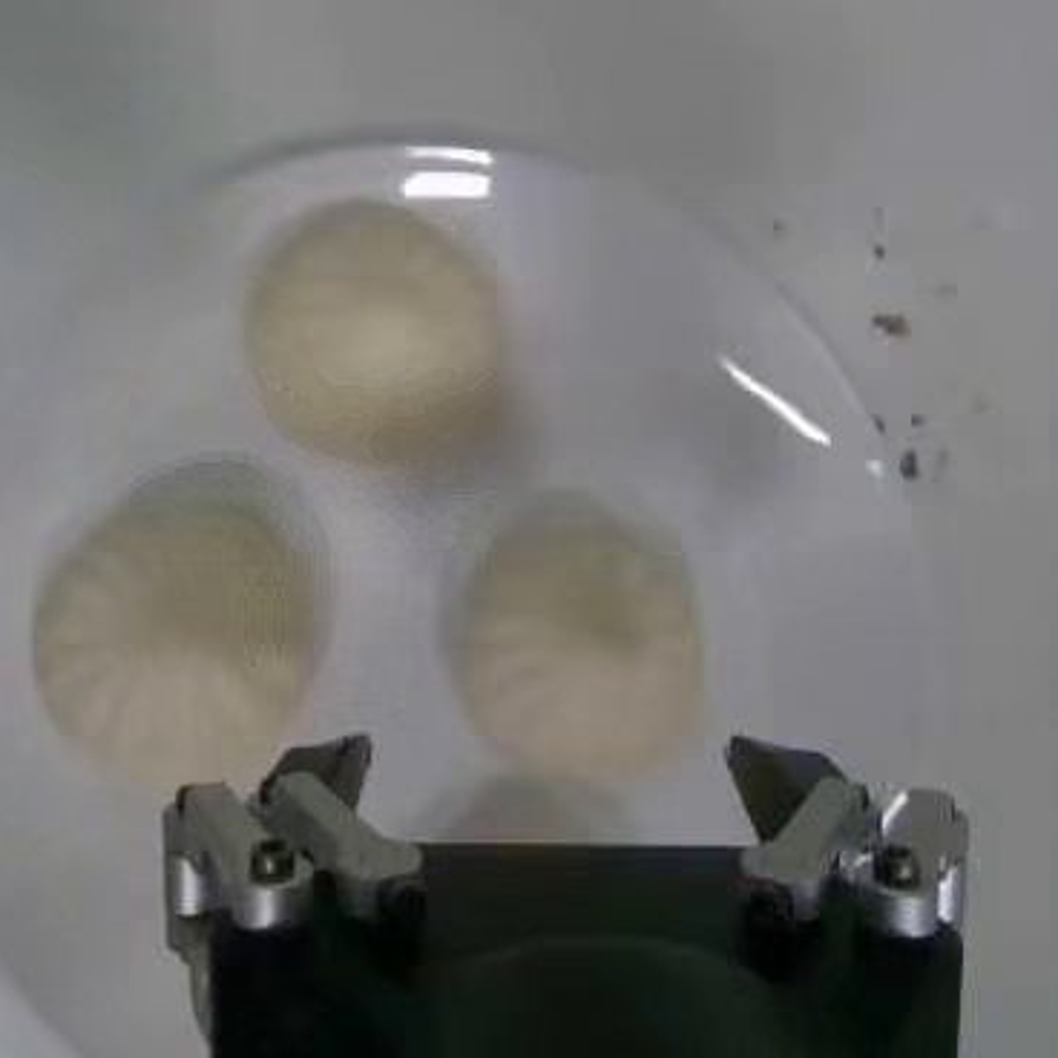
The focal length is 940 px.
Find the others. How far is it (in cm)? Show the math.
Pixel: (173, 619)
Edges: (33, 623), (320, 623)
Span in the image = 320 - 33 = 287 px
Actual span ≈ 8.5 cm
Depth = focal length · actual span / span in the image = 940 · 8.5 / 287 = 27.8 cm
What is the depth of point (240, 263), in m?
0.298
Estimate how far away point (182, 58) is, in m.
0.310
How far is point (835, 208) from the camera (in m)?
0.346
